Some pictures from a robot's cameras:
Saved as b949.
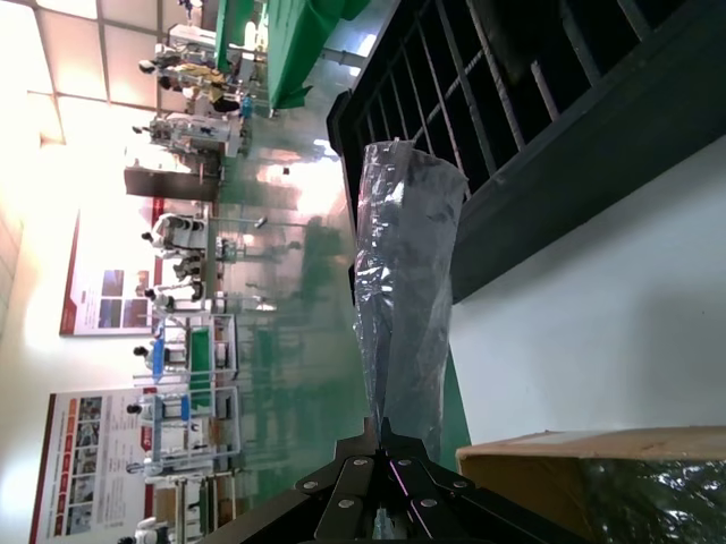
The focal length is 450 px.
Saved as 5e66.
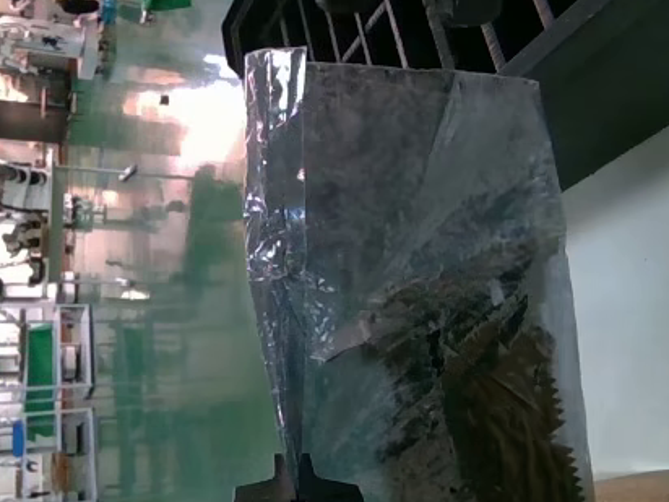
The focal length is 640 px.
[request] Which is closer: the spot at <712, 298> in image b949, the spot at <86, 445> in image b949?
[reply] the spot at <712, 298> in image b949
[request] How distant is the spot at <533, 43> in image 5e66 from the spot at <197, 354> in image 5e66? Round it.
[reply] 143 inches
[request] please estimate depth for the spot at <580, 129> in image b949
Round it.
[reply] 12 inches
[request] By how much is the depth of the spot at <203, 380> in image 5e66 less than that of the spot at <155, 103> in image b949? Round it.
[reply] 123 inches
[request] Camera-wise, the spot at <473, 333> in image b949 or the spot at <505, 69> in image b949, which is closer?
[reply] the spot at <505, 69> in image b949
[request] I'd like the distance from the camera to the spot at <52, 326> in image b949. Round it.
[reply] 253 inches
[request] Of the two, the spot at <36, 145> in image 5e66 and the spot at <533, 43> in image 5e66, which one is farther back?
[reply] the spot at <36, 145> in image 5e66
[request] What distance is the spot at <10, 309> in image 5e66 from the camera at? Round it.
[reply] 243 inches
